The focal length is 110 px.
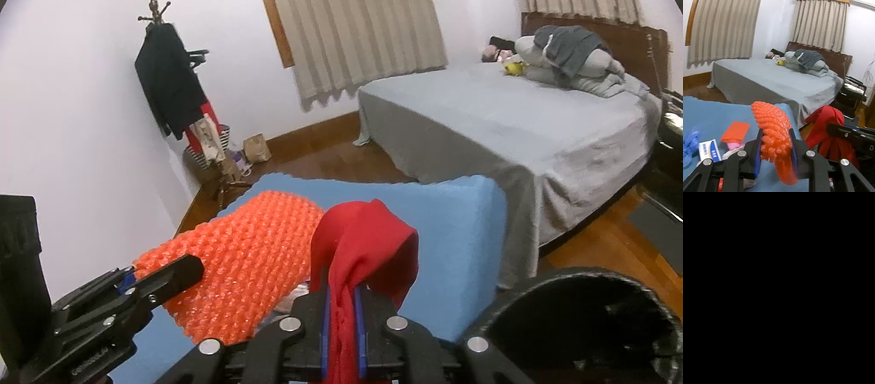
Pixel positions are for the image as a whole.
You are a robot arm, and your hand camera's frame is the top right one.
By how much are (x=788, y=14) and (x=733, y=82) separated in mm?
2927

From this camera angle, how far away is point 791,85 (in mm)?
1056

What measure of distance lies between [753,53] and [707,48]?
1.311 metres

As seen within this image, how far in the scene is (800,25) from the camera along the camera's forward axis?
268.4 cm

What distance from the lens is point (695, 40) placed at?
155.6cm

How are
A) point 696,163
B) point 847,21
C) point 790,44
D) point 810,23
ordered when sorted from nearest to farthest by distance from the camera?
point 696,163 → point 847,21 → point 810,23 → point 790,44

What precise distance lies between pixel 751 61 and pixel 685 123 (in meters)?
1.763

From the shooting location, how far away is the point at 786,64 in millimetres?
2124

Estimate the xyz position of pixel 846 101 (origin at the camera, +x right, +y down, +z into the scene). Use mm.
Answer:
(1378, 80, 2033)

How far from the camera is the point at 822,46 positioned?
247.7 cm

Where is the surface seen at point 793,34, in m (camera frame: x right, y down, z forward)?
(0.411, -1.734, 2.883)

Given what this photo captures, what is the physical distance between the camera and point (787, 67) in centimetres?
209.0

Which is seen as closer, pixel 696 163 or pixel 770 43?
pixel 696 163

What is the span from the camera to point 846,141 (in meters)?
0.123

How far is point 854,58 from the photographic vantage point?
208.4cm

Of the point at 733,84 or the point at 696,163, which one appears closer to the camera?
the point at 696,163

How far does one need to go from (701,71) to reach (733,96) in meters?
1.314
